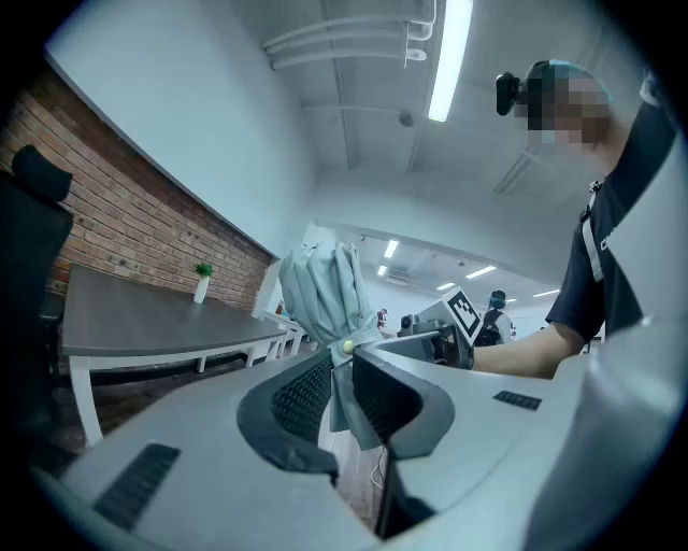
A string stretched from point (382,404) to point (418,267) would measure 529 cm.
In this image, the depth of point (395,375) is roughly 7 cm.
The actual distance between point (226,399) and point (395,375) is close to 7 cm.
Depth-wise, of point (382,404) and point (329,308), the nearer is point (382,404).
